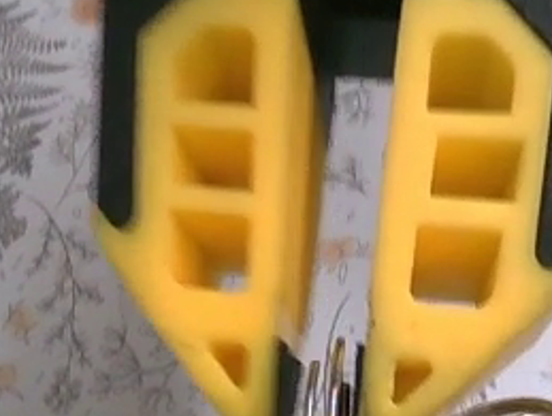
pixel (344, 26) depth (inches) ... 6
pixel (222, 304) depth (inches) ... 4
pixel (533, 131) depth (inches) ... 4
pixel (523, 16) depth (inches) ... 4
